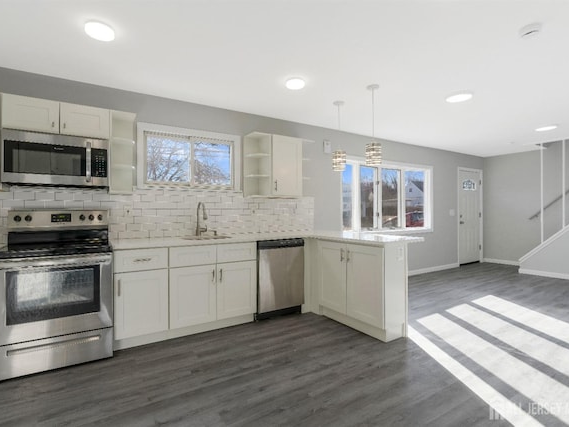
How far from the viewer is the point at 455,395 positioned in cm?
210

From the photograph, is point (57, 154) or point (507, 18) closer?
point (507, 18)

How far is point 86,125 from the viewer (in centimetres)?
276

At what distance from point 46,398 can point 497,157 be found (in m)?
8.73

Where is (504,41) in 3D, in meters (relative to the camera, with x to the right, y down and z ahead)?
(1.65, -1.29, 2.39)

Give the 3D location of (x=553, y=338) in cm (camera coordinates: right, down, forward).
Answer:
(254, 118, 302)

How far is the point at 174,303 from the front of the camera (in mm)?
2906

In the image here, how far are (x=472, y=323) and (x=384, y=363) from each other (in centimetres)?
151

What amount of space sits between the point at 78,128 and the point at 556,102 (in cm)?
521

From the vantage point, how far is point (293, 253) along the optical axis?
362 cm

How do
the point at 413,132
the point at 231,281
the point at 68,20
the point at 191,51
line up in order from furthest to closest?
the point at 413,132 → the point at 231,281 → the point at 191,51 → the point at 68,20

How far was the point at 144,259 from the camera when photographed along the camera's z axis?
9.07 feet

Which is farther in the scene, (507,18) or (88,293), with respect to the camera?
(88,293)

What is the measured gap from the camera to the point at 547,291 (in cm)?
475

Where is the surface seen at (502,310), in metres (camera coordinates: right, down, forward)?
(2.64, 1.18, 3.85)

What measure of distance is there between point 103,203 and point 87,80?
122 centimetres

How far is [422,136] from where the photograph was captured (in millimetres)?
5438

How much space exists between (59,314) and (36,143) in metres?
1.44

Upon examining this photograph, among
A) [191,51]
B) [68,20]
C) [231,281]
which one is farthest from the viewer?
[231,281]

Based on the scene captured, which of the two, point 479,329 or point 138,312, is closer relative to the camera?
point 138,312

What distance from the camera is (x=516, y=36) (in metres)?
2.33

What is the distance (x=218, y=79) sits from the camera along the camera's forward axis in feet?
9.88

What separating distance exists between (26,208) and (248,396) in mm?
2550
